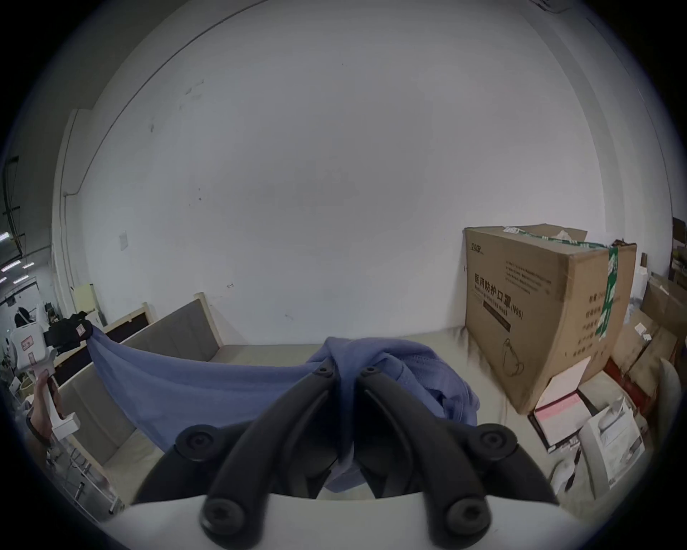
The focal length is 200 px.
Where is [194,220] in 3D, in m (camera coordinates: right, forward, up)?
(-0.906, 0.990, 0.337)

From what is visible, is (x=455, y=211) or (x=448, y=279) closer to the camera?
(x=455, y=211)

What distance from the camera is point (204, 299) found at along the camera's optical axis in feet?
3.649

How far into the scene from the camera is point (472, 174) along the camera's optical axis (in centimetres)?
73.6

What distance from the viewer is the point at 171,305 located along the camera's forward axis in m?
1.207

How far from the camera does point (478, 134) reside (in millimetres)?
662

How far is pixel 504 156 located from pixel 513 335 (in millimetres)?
827

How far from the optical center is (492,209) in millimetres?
769

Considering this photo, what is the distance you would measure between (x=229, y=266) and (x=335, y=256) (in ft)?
2.025

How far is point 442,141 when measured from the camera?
0.714 m

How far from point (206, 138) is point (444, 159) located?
130.6cm

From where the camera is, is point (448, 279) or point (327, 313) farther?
point (327, 313)

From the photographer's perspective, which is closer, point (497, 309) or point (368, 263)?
point (497, 309)

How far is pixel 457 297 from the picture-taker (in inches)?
36.02

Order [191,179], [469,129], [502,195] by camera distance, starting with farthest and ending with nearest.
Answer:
[191,179], [502,195], [469,129]

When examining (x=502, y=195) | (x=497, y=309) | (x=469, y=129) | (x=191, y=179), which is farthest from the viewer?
(x=191, y=179)

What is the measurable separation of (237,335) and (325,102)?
1.409 meters

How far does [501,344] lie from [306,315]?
2.966 ft

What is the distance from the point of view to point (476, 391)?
0.530 metres

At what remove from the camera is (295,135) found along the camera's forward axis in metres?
0.800

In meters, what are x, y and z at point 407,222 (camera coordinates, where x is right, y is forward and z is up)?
(0.283, 0.854, 0.236)

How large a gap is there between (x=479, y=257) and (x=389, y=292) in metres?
0.445

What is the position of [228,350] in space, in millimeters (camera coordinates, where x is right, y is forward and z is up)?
(-740, 1111, -482)
